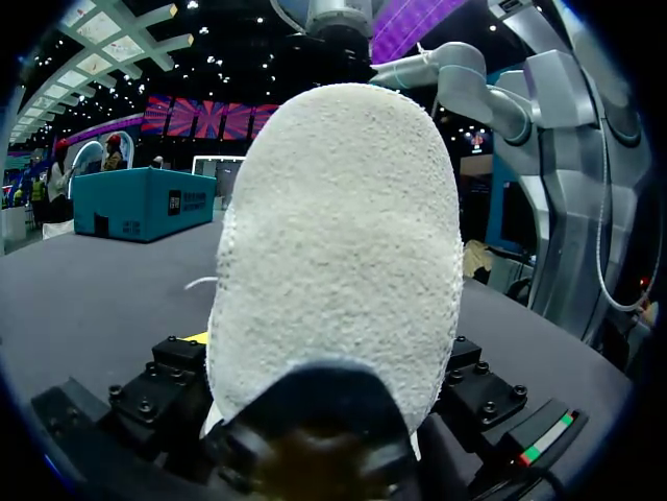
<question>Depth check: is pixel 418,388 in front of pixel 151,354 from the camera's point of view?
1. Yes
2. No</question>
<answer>1</answer>
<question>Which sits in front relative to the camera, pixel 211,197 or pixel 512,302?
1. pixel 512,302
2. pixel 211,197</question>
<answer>1</answer>
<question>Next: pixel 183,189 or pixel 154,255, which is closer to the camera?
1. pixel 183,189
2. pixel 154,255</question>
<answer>2</answer>
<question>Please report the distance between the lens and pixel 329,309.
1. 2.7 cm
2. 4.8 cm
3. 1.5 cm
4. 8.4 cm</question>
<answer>2</answer>
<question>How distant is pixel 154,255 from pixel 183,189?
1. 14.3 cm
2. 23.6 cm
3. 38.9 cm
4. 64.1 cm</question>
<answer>2</answer>
